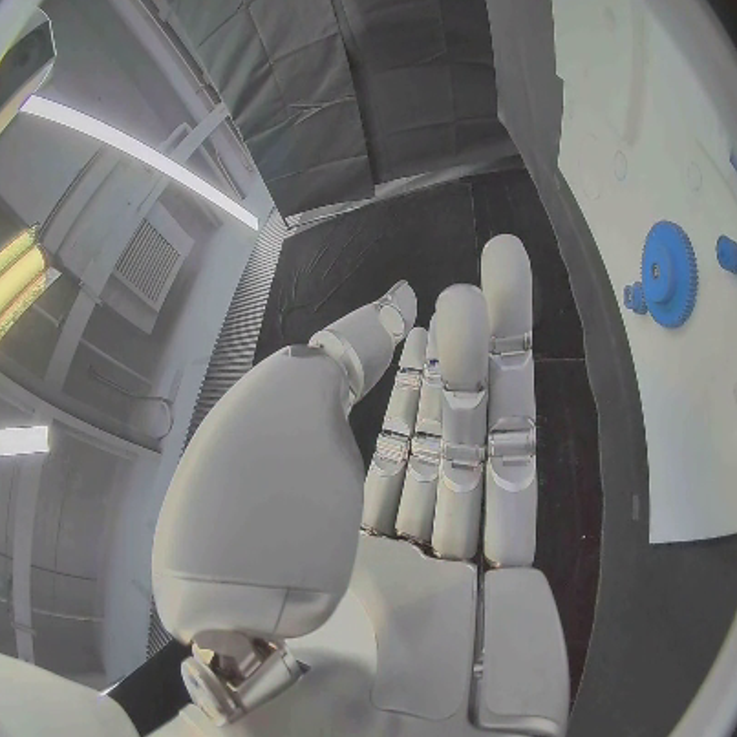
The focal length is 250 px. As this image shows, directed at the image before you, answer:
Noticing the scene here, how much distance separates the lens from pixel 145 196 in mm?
959

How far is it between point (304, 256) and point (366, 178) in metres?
0.472

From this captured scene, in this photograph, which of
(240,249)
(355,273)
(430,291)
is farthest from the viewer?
(240,249)

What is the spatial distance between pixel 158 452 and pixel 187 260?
133.4 cm

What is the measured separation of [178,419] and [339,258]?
1.256m

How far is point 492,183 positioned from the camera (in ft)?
3.168

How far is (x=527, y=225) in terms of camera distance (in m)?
0.828

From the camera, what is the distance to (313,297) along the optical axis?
44.49 inches

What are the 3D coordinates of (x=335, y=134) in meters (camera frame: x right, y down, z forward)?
(-0.135, -0.887, 0.977)

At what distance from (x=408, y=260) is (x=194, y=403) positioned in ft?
4.457

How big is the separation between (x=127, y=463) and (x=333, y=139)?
2047 mm

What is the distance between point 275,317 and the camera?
119.7 cm

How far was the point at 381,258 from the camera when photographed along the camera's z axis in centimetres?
104.7

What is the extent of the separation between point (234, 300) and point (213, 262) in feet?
2.396

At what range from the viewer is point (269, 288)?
1315 millimetres

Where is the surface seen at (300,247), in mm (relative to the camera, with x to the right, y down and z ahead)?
(-379, -561, 1332)

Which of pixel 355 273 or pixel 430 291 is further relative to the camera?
pixel 355 273

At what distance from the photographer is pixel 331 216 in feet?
4.356

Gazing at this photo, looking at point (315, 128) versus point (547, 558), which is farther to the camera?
point (315, 128)

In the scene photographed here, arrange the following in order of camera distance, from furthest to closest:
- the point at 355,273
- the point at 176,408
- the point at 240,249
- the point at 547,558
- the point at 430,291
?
the point at 240,249 → the point at 176,408 → the point at 355,273 → the point at 430,291 → the point at 547,558

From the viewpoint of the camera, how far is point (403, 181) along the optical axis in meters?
1.199

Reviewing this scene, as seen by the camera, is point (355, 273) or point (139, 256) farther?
point (139, 256)

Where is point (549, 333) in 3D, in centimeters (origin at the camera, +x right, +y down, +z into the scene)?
(58.6, -9.8, 68.6)
